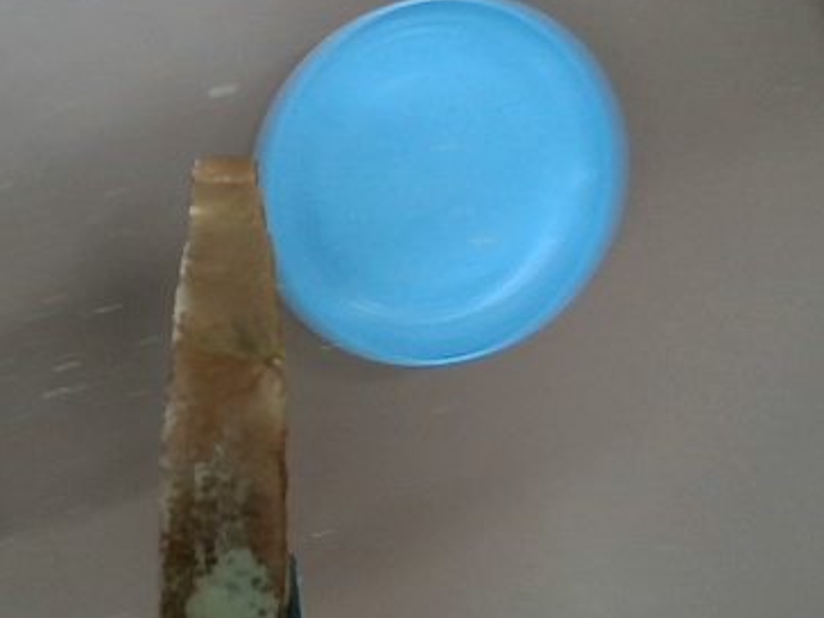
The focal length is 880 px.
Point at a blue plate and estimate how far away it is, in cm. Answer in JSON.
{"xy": [444, 148], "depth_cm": 47.5}
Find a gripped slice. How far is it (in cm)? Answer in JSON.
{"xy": [222, 533], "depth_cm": 11.4}
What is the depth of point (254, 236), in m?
0.16
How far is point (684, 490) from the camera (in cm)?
57.5
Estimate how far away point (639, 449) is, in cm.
56.0
